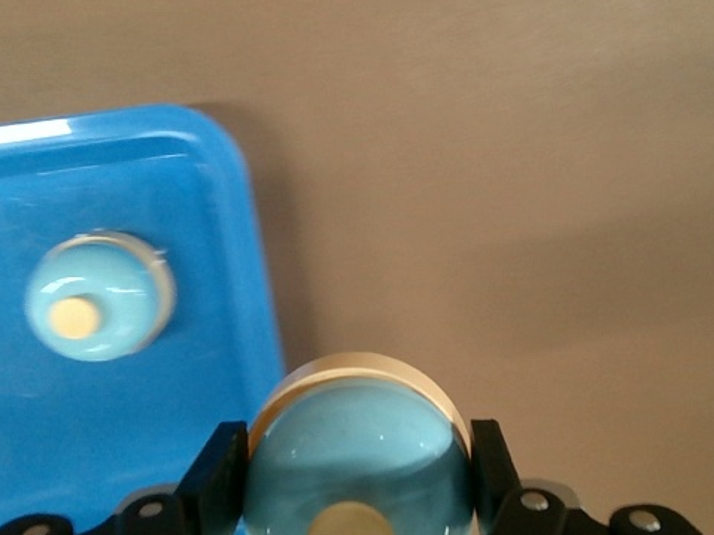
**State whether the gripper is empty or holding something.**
Holding something

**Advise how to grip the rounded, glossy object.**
Grip gently on opposite sides so it doesn't slip.

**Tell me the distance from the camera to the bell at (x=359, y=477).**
129 millimeters

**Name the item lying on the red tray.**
The tray is blue; it holds a light-blue dome with a tan knob.

